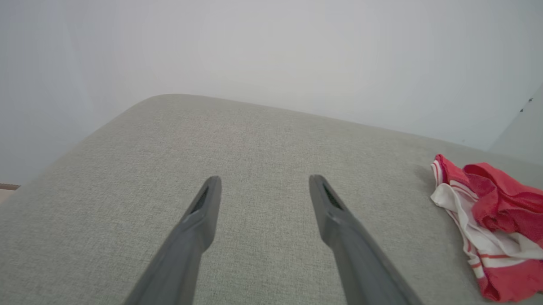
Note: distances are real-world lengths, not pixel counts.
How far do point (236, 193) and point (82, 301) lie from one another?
0.159m

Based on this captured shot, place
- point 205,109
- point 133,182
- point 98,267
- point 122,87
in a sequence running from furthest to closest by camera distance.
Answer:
point 122,87
point 205,109
point 133,182
point 98,267

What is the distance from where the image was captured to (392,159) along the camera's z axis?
32.9 cm

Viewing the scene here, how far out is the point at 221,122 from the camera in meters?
0.378

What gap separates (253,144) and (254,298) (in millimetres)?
198

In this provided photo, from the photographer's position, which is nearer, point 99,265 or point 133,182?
point 99,265

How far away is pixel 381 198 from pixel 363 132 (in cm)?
14.8

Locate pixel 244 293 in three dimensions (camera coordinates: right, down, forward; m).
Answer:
(-0.023, 0.119, 0.184)

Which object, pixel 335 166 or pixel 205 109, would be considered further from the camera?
pixel 205 109

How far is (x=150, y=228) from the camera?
0.215 metres

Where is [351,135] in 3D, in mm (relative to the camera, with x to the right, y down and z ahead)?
(134, -28, 368)

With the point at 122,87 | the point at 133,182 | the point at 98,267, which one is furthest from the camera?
the point at 122,87

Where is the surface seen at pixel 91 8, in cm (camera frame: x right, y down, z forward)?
(-42.7, -34.2, 48.4)

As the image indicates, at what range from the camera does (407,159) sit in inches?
13.14

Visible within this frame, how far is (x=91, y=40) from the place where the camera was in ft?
1.727

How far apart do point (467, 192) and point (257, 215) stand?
0.257m

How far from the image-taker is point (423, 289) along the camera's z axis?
192mm

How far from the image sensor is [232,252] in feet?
0.676

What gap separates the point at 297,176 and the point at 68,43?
0.690 m

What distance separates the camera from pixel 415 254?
0.214 metres

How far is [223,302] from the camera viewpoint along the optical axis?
0.585 ft

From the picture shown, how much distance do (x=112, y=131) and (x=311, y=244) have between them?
0.337m
